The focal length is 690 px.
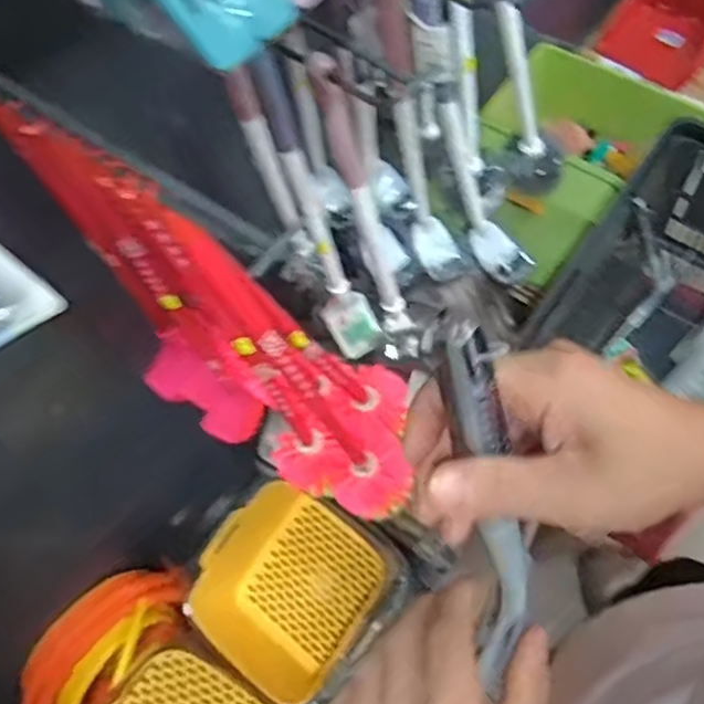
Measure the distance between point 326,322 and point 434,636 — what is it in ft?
2.095

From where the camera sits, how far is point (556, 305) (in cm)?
104.7

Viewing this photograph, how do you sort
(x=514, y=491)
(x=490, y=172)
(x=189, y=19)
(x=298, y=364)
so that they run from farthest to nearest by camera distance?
1. (x=490, y=172)
2. (x=298, y=364)
3. (x=189, y=19)
4. (x=514, y=491)

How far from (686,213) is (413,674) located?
96.4 centimetres

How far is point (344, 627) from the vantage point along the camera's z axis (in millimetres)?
1100

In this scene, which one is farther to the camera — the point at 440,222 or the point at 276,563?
the point at 276,563

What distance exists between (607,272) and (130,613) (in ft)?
3.008

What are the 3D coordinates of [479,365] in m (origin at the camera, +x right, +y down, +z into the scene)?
(0.052, 0.004, 0.273)

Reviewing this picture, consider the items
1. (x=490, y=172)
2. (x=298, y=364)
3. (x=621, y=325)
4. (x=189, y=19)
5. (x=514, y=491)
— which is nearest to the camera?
(x=514, y=491)

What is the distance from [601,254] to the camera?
1.065m

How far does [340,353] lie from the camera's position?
3.159ft

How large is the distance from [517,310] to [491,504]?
0.988 meters

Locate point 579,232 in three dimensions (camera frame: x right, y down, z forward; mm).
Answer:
(413, -215, 1181)

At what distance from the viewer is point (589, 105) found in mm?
1514

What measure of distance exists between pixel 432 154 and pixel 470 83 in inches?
4.75

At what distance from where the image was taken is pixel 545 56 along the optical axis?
1450mm

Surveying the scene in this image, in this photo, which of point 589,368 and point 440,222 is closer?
point 589,368

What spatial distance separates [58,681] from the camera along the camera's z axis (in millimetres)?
1181

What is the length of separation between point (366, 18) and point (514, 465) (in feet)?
1.507

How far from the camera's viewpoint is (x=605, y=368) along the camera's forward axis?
0.293 meters

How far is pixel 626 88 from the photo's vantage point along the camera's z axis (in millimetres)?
1421

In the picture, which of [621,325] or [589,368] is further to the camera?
[621,325]

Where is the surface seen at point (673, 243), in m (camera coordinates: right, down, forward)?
(0.554, -0.184, 1.105)
